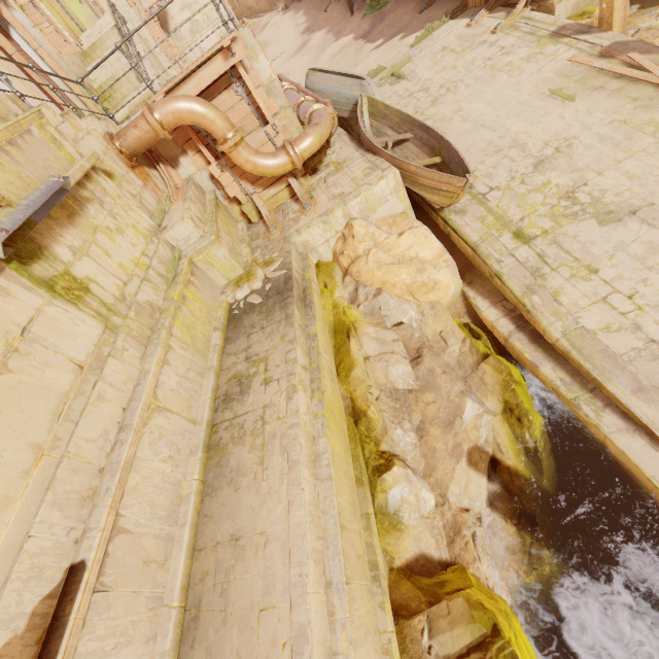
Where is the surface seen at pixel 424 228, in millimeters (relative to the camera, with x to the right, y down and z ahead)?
(2099, -2235, 7262)

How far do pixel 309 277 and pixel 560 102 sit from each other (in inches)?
290

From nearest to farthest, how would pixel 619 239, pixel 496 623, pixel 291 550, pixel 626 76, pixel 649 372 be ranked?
pixel 291 550 → pixel 496 623 → pixel 649 372 → pixel 619 239 → pixel 626 76

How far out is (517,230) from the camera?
676 cm

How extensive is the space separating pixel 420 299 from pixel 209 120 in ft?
19.1

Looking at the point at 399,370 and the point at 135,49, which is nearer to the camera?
the point at 399,370

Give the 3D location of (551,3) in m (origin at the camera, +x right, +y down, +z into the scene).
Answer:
(6.30, -9.26, 9.36)

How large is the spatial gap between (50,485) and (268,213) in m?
7.05

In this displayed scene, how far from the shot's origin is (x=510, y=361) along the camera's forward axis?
664cm

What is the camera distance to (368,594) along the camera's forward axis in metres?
4.00

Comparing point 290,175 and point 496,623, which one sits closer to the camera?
point 496,623

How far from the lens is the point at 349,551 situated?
4008 mm

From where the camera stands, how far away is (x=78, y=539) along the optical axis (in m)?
3.34

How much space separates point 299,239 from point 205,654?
272 inches

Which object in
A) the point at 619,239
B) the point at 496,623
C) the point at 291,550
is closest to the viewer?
the point at 291,550

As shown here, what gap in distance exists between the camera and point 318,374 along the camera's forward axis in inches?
212

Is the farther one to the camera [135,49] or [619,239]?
[135,49]

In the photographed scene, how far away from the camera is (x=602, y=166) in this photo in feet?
21.8

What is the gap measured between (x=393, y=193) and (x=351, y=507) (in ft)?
21.0

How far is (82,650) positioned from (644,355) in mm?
7621

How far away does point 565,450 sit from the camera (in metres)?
5.78

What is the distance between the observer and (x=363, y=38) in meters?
14.3

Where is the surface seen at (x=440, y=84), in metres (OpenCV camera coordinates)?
(3.40, -7.51, 10.12)
